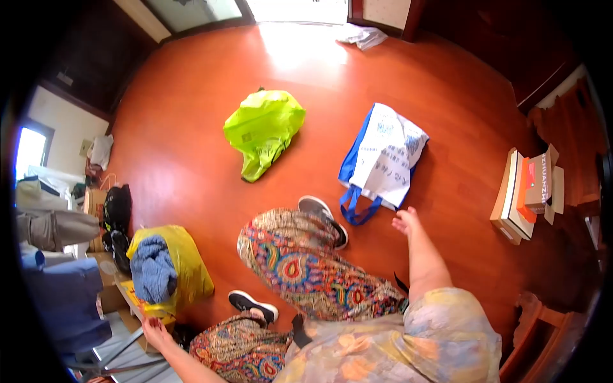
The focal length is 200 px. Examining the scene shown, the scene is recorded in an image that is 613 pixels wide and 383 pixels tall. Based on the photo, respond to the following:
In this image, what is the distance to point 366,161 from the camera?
680 mm

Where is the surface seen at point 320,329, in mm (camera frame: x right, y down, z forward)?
(7, 242, 308)

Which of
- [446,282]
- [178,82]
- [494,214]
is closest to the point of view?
[446,282]

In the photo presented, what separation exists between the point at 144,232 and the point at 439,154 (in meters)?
1.20

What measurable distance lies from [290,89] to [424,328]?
3.319ft

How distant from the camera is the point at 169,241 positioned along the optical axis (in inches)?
21.59

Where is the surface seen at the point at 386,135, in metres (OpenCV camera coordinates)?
(0.249, -0.228, 0.651)

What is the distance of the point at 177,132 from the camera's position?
822 mm

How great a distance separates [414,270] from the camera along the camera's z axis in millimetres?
357

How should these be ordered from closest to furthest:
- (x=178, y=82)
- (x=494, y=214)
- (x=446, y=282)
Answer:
1. (x=446, y=282)
2. (x=494, y=214)
3. (x=178, y=82)

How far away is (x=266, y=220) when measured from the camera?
35.6 cm

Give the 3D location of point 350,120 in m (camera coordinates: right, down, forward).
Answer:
(0.144, -0.337, 0.783)

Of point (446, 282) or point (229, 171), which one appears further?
point (229, 171)

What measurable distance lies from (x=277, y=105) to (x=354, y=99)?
13.66 inches

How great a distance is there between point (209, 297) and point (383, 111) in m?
1.12

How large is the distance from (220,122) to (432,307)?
98.2 cm

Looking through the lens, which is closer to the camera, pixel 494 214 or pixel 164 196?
pixel 494 214

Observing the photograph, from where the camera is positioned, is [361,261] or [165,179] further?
[165,179]

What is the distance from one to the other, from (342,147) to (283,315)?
738 millimetres

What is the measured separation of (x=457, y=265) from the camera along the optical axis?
672 mm

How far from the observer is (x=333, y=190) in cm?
73.3

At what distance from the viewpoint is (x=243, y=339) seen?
39.0cm

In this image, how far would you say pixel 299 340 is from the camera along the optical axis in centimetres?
31.5
